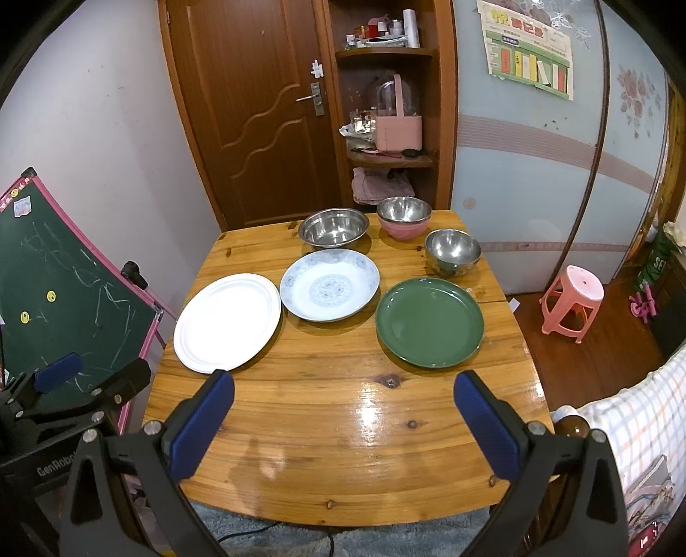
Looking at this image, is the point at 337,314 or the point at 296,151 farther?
the point at 296,151

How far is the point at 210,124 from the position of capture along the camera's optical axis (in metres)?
1.138

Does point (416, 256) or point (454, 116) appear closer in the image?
point (416, 256)

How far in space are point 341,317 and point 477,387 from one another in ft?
1.038

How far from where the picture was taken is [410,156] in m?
0.854

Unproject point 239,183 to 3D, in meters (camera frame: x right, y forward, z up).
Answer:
(-0.648, 1.447, 0.699)

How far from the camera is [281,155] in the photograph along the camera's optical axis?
1.331m

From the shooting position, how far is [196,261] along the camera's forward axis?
4.508 feet

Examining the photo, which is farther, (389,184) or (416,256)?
(389,184)

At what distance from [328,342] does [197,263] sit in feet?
4.276

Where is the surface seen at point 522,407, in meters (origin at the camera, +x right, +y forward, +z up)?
(0.260, 0.289, -0.163)

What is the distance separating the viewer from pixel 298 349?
16.10 inches

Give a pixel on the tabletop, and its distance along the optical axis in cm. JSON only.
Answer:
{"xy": [343, 429], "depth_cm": 31.6}

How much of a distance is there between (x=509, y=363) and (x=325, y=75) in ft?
4.665

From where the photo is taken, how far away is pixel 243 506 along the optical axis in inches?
9.55

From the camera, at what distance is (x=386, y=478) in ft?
0.862

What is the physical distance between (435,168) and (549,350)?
103.0 centimetres

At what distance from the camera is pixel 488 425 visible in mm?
78
